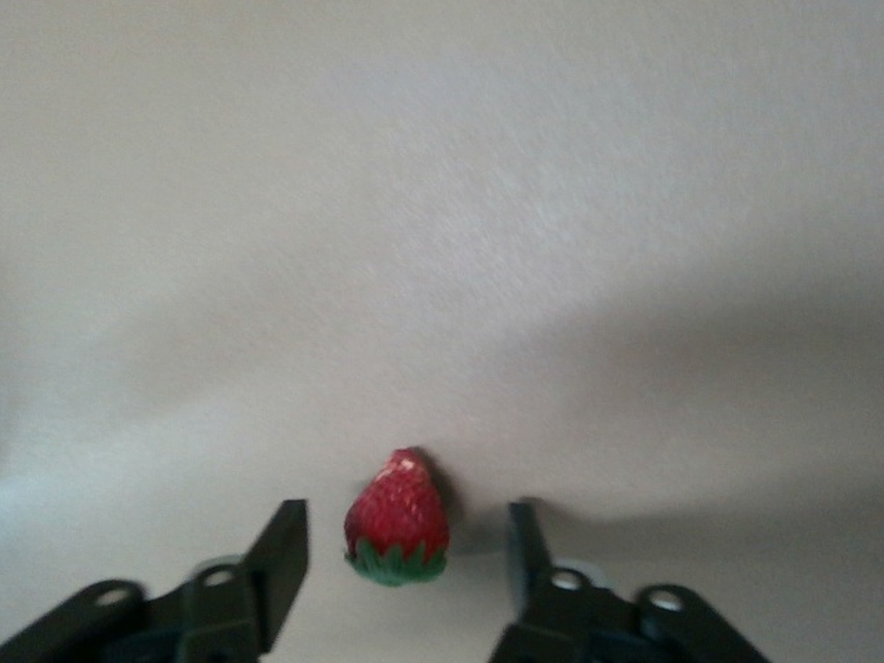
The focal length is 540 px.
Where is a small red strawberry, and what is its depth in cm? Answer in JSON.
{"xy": [394, 524], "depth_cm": 14.9}
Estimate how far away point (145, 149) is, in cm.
19.3
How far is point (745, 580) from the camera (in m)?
0.13
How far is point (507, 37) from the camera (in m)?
0.14
